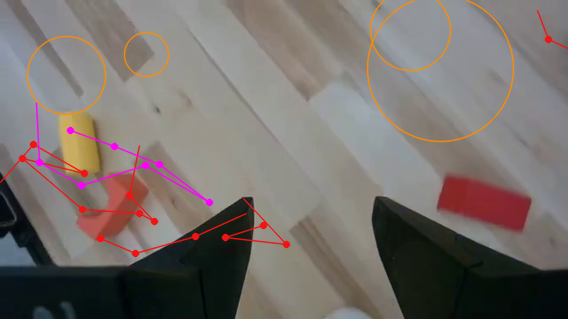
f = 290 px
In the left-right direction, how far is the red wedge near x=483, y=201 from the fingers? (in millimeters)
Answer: About 142 mm to the right.
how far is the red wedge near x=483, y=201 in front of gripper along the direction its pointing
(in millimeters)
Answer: It's 103 mm.
